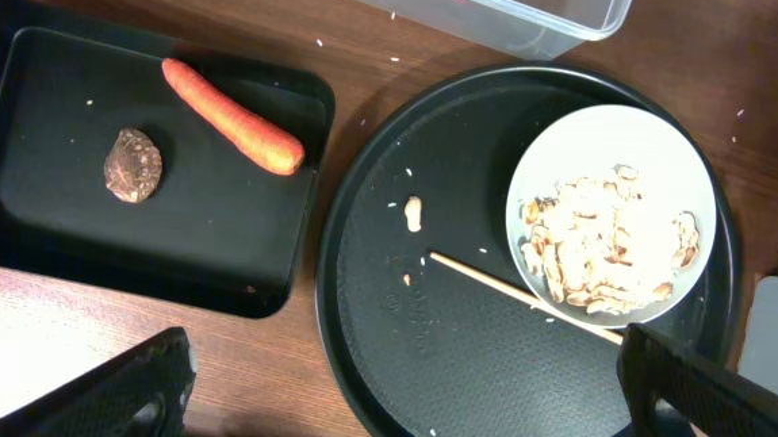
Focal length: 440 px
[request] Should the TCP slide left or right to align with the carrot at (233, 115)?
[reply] Left
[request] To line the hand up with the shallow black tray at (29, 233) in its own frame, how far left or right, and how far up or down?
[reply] Left by 11.8 inches, down by 4.2 inches
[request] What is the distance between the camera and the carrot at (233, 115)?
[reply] Around 13.2 inches
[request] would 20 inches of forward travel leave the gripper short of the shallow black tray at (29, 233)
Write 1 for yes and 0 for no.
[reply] 0
